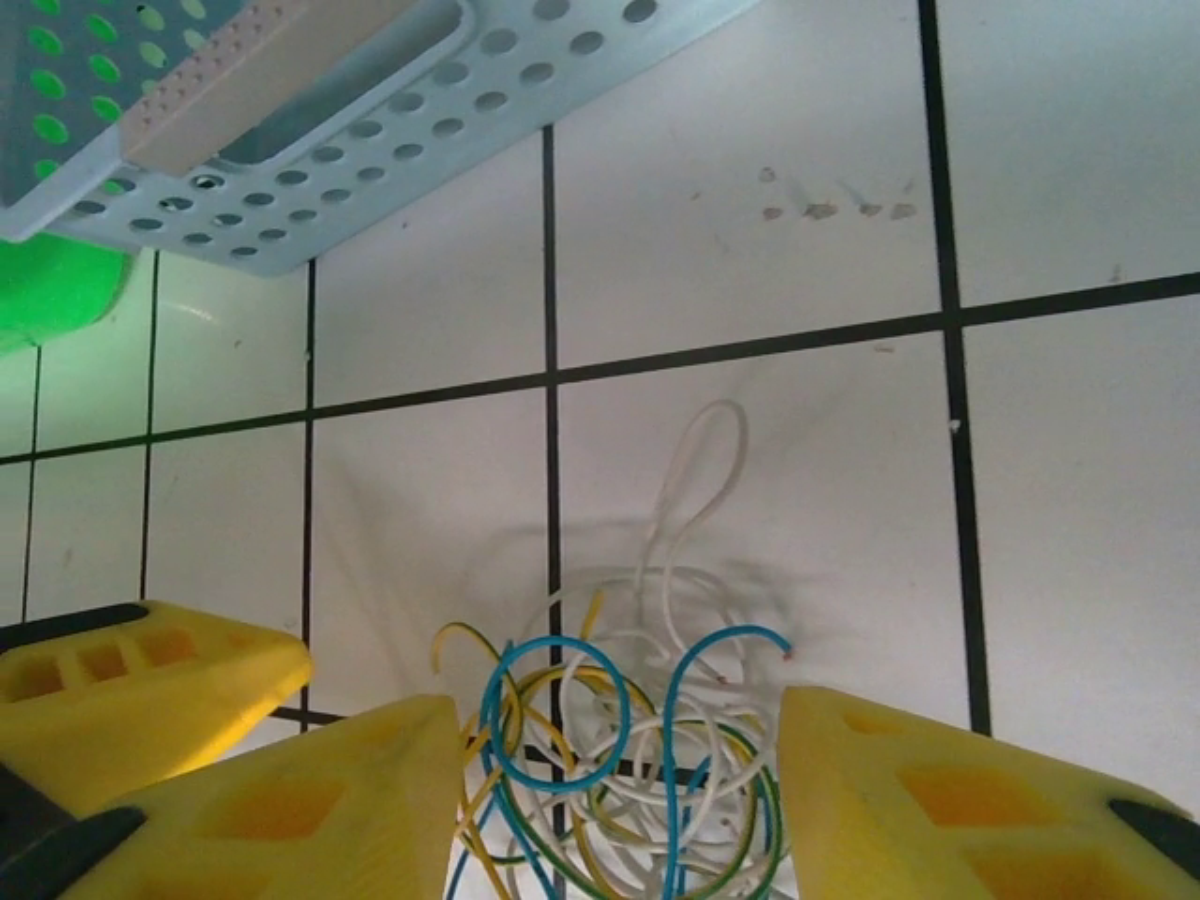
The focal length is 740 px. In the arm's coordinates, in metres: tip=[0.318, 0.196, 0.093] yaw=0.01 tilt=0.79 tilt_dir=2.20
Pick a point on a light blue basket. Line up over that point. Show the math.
Light blue basket: pixel (464, 75)
Going straight down, the gripper lands at: (803, 660)
Gap right in the picture ≈ -0.062 m
Gap up in the picture ≈ 0.140 m
Picture right, in the arm's axes = (cos(yaw), sin(yaw)) = (cos(0.01), sin(0.01)) = (1.000, 0.010)
Picture up, in the arm's axes = (-sin(yaw), cos(yaw)) = (-0.010, 1.000)
Move = gap right × picture right + gap up × picture up = -0.062 × (1.000, 0.010) + 0.140 × (-0.010, 1.000) = (-0.063, 0.139) m
Target = tip + move = (0.318, 0.196) + (-0.063, 0.139) = (0.255, 0.335) m
Distance to move = √((-0.063)² + 0.139²) = 0.153 m
Lined up to begin with (within 0.02 m)? 0.153 ≥ 0.02, so no
